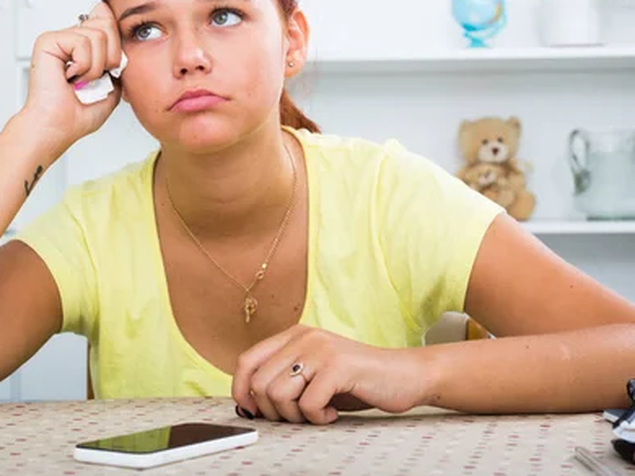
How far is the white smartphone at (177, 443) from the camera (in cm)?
81.0
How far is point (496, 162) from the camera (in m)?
3.041
